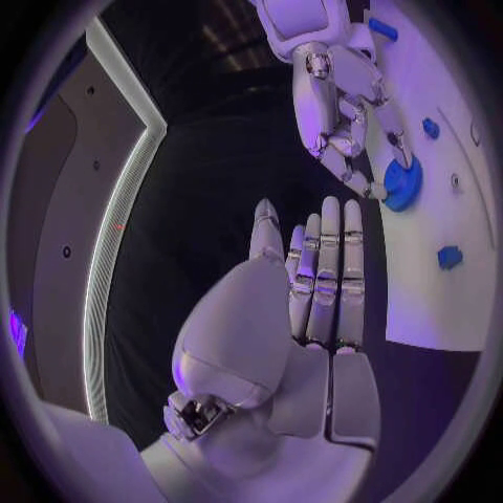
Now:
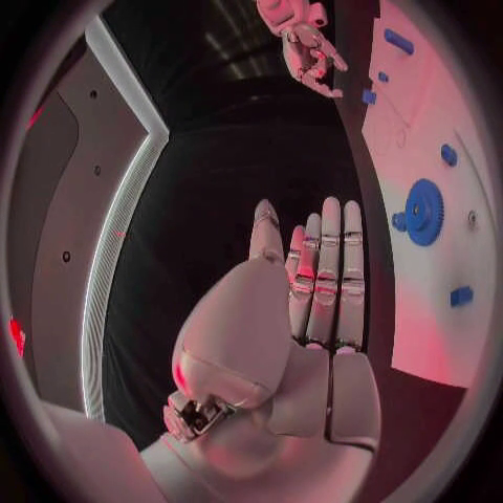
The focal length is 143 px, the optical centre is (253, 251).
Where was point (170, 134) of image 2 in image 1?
[168, 127]
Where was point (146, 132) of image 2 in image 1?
[144, 126]
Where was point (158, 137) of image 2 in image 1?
[156, 130]
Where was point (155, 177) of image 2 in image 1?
[154, 170]
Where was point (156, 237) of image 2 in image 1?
[156, 228]
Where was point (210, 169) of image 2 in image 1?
[208, 160]
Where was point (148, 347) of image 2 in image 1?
[148, 337]
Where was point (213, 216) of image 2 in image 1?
[211, 205]
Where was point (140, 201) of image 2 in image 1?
[139, 194]
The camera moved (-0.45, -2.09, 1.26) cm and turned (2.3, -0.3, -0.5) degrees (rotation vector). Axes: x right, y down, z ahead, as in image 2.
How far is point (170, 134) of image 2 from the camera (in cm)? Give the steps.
In image 1: (168, 127)
Lens distortion: too large to triangulate
Depth ≈ 125.8 cm
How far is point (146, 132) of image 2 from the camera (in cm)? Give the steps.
In image 1: (144, 126)
Lens distortion: too large to triangulate
Depth ≈ 103.1 cm
